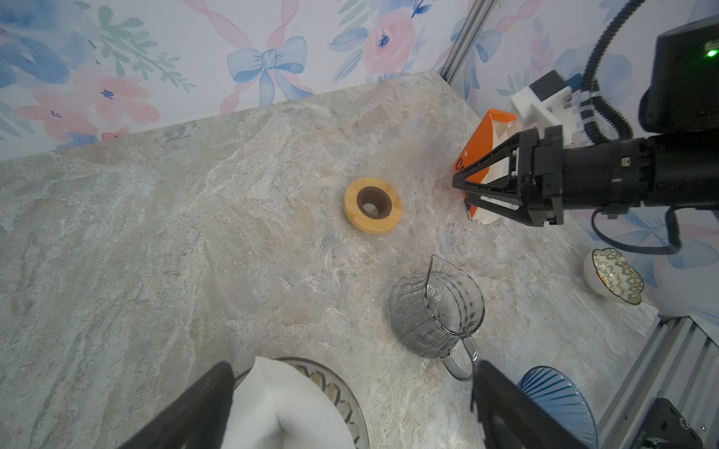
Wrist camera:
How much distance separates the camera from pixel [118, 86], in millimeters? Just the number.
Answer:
358
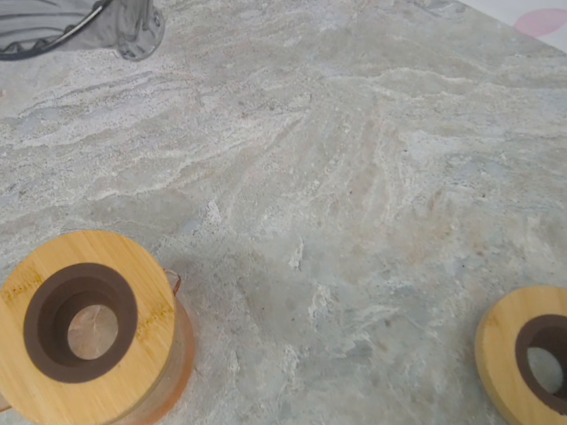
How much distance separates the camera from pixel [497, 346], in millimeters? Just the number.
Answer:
312
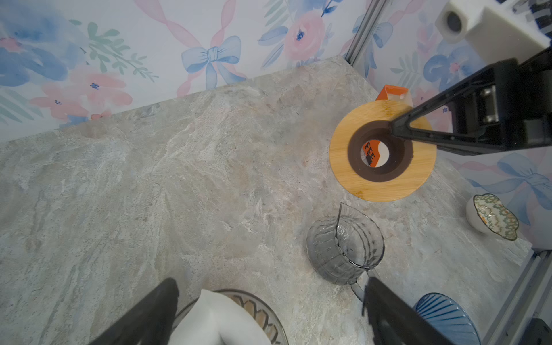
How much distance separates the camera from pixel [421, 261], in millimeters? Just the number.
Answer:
385
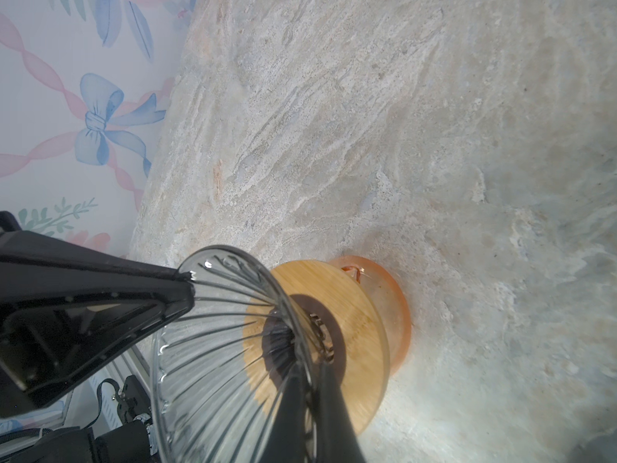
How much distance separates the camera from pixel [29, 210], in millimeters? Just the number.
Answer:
434
